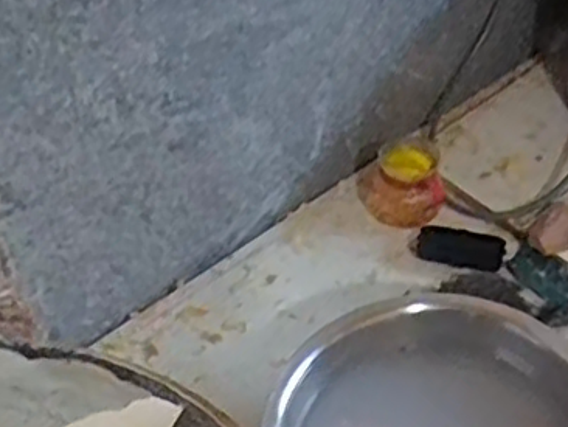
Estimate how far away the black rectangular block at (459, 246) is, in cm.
114.5
